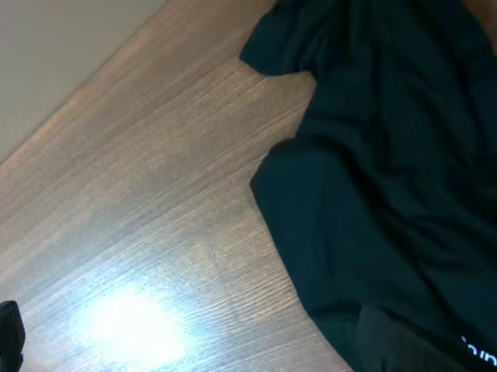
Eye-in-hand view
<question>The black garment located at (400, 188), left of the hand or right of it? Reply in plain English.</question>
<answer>Horizontally, the black garment located at (400, 188) is offset from the gripper to the right.</answer>
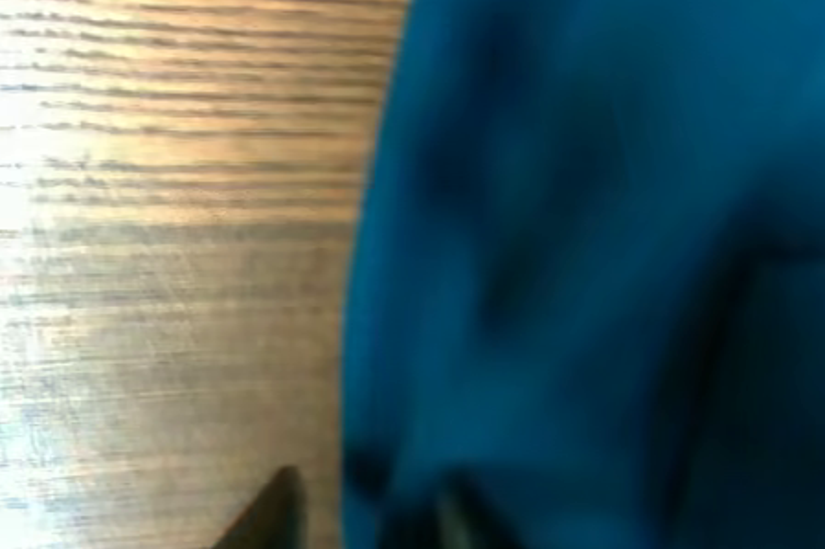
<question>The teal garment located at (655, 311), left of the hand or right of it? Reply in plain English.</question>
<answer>Horizontally, the teal garment located at (655, 311) is offset from the gripper to the right.</answer>
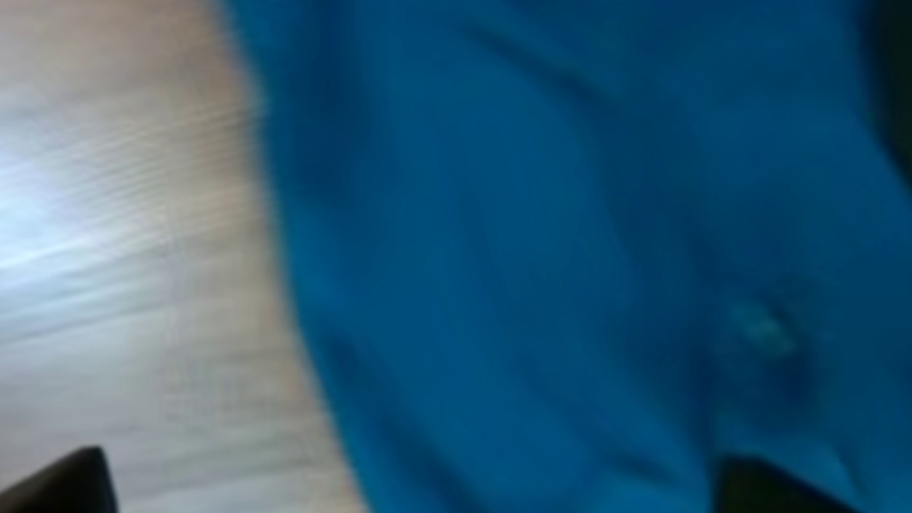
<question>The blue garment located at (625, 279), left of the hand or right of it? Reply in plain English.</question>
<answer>Horizontally, the blue garment located at (625, 279) is offset from the gripper to the right.</answer>
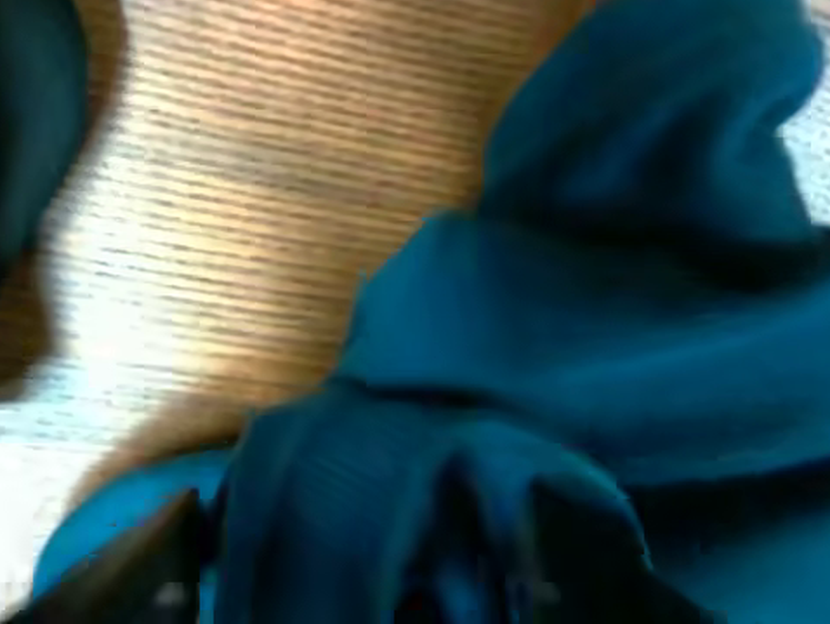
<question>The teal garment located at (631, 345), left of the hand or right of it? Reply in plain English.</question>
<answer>Horizontally, the teal garment located at (631, 345) is offset from the gripper to the right.</answer>
